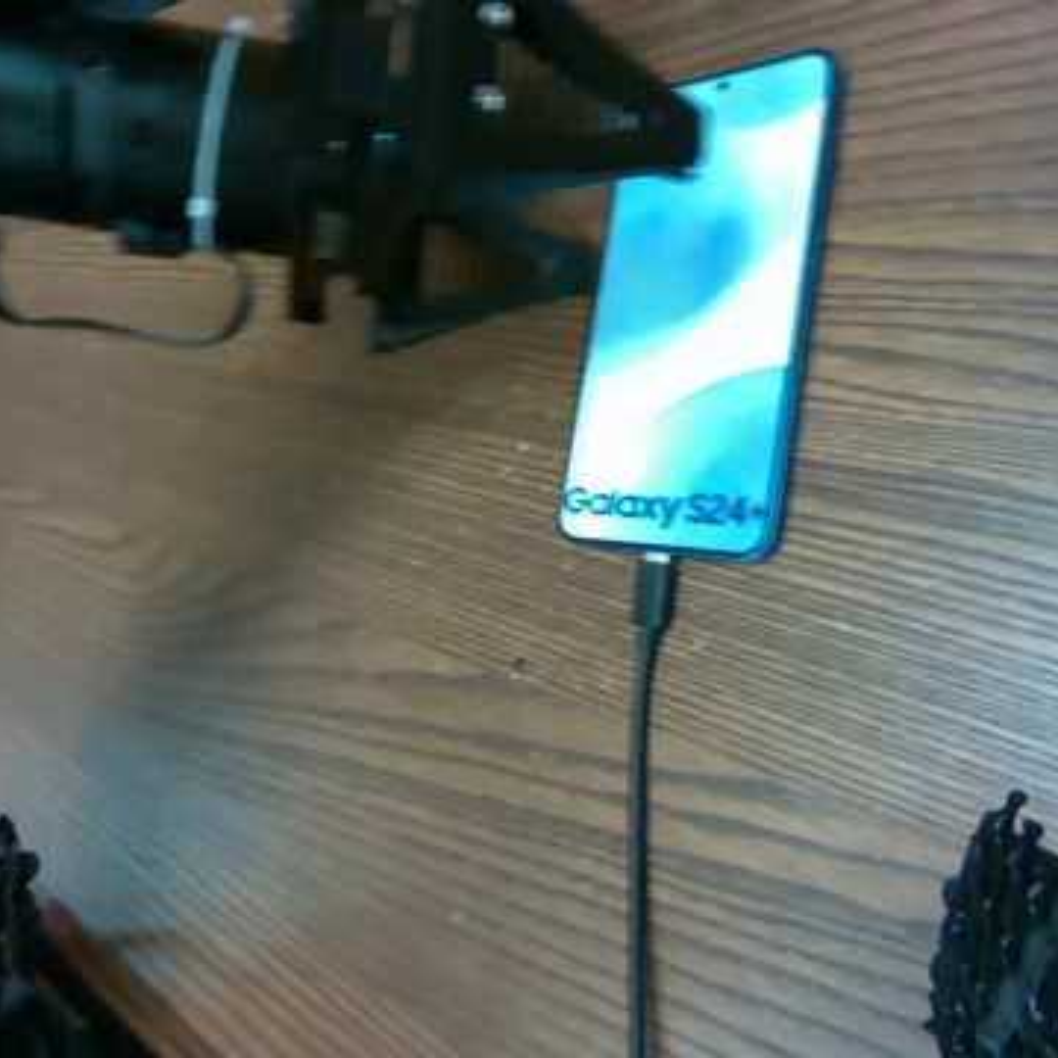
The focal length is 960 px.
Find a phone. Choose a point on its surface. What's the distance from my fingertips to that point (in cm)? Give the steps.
Where the fingertips would meet: at (495, 875), depth ~ 9.5 cm
Phone: at (677, 468), depth ~ 29.4 cm
Ahead = object depth - fingertip depth = 29.4 - 9.5 = 19.9 cm
Right of the fingertips ~ 5.6 cm
Down from the fingertips ~ -5.2 cm
Total distance = sqrt(ahead**2 + right**2 + down**2) = sqrt(19.9**2 + 5.6**2 + (-5.2)**2) = 21.3 cm
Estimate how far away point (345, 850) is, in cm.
36.0
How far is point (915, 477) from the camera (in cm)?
25.6
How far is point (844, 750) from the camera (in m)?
0.255
